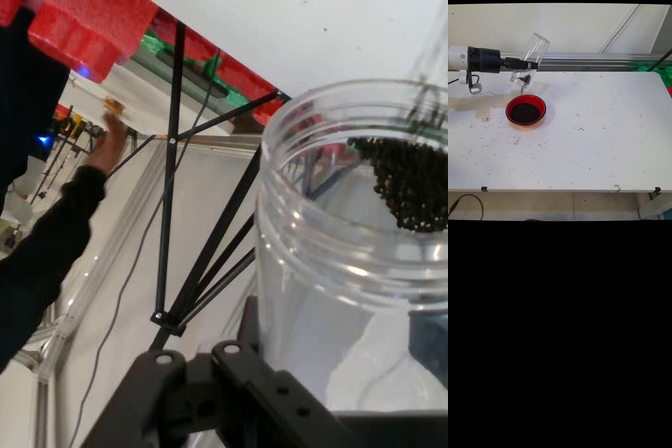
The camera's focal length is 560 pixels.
delta depth the point at <46, 433> vs the point at <294, 93>?
2.33 m
What's the camera's distance to the point at <137, 342>?
2.26 m
Of the two, the point at <138, 216> and the point at <317, 59>, which one is farther back?
the point at <138, 216>
Camera distance of the point at <169, 88>?
1.31 m
